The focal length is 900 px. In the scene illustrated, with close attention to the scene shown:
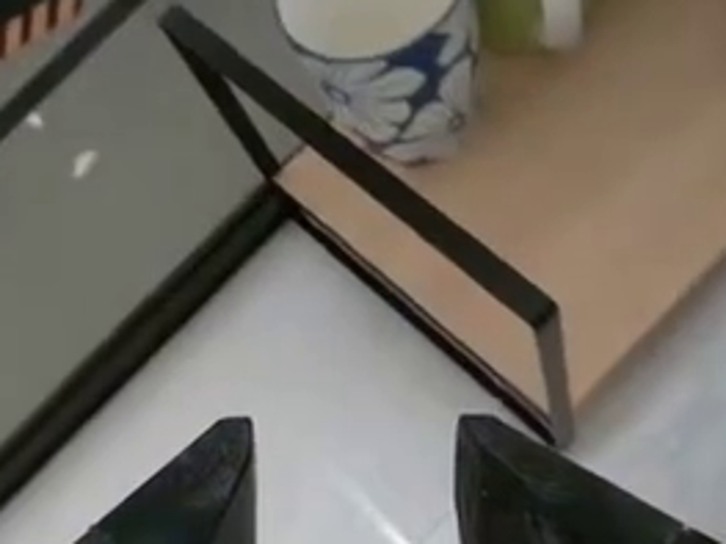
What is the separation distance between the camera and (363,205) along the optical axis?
45.9cm

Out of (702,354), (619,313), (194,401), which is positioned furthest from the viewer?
(194,401)

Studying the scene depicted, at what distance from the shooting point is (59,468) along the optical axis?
19.17 inches

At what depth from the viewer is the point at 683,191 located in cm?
42.1

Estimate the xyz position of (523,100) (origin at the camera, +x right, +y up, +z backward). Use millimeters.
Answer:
(79, 85, -460)

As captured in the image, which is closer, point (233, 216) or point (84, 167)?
point (233, 216)

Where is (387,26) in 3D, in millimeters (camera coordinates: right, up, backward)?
(9, 100, -369)

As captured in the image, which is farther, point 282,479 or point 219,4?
point 219,4

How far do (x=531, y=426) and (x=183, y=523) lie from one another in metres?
0.376

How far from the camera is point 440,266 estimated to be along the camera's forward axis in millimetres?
435

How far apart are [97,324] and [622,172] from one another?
48.64 inches

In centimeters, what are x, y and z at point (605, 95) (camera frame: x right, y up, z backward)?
(11.7, 8.6, -45.1)

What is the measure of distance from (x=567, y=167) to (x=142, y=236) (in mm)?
1229

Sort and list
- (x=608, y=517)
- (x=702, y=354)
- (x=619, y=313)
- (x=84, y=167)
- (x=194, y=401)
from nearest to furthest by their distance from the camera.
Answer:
1. (x=608, y=517)
2. (x=619, y=313)
3. (x=702, y=354)
4. (x=194, y=401)
5. (x=84, y=167)

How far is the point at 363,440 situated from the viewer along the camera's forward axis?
17.96 inches

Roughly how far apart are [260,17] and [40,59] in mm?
484

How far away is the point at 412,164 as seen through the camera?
452 mm

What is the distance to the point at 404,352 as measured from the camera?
0.471m

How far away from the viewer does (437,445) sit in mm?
447

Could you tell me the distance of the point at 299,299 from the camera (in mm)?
497

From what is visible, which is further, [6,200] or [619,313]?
[6,200]

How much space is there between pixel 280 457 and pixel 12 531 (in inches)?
6.28

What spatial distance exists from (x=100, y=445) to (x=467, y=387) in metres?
0.205
